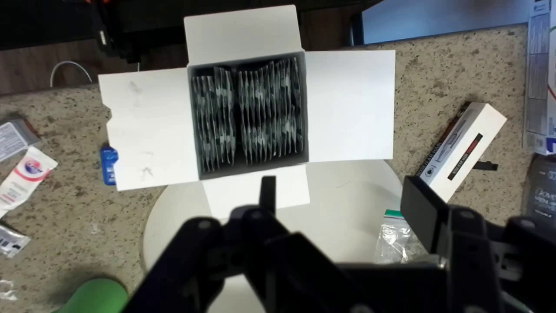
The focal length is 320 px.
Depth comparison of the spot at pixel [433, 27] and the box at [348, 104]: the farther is the spot at pixel [433, 27].
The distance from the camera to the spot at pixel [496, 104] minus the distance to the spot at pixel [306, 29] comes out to -810 mm.
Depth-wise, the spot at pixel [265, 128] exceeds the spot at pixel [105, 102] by 72 mm.
